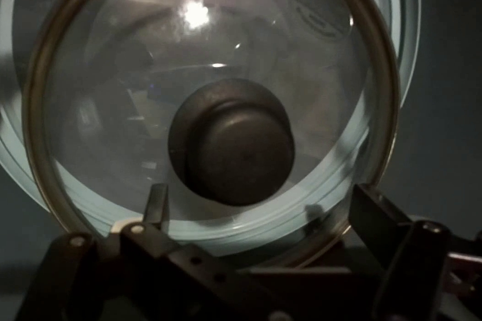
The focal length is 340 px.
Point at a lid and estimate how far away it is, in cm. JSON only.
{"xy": [251, 66], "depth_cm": 16.9}
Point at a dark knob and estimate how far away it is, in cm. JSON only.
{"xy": [231, 137], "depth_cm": 13.5}
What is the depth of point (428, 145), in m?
0.199
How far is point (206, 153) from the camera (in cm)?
13.6
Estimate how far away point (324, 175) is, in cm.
19.5
